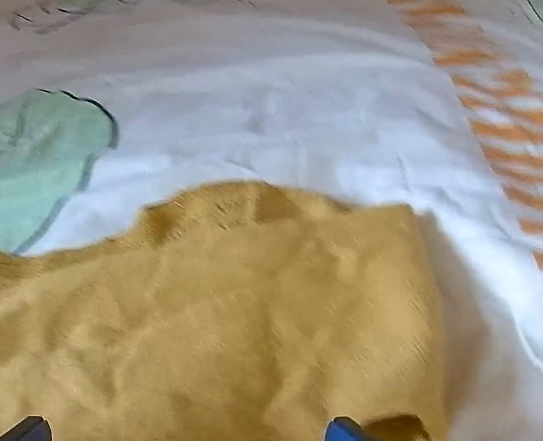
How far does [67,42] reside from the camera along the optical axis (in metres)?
0.529

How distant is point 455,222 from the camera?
10.43 inches

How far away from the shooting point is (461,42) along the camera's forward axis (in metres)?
0.462

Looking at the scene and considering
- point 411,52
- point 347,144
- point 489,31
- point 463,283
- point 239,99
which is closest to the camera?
point 463,283

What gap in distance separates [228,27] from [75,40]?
0.182 meters

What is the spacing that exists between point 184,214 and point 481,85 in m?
0.272

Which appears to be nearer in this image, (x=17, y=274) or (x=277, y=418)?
(x=277, y=418)

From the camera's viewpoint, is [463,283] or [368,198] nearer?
[463,283]

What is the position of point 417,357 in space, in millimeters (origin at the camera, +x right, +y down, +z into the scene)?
(62, 54, 200)

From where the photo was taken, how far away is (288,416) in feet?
0.597

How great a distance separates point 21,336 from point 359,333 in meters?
0.157

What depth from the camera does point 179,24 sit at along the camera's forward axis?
20.13 inches

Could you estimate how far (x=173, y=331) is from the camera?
8.46 inches

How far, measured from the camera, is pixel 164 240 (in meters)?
0.261

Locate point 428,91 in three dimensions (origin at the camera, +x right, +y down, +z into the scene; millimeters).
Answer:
(120, -100, 368)

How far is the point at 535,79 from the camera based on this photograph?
15.87 inches

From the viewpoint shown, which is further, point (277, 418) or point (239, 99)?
point (239, 99)

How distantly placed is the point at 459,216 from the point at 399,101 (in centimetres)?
12.3

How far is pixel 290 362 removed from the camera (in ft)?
0.661

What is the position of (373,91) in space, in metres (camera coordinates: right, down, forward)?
(0.077, -0.097, 0.369)

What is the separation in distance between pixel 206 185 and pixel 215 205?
2.0 cm

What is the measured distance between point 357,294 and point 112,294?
0.379 feet

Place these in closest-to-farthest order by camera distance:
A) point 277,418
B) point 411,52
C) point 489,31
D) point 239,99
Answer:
point 277,418 < point 239,99 < point 411,52 < point 489,31
